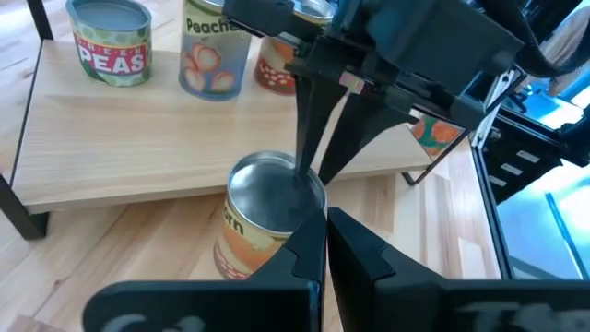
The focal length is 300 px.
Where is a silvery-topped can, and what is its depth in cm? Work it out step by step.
Location: (216, 42)
Edge pixels: (181, 48), (247, 52)
Size in the image = sqrt((247 - 181)^2 + (52 - 48)^2) = 66 px
Actual size ≈ 6.1 cm
Distance = focal length * actual size / size in the image = 300 * 6.1 / 66 = 27.7 cm
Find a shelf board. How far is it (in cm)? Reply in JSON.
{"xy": [140, 143], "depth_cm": 25.4}
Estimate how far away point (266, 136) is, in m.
0.309
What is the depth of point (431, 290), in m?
0.039
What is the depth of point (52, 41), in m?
0.296
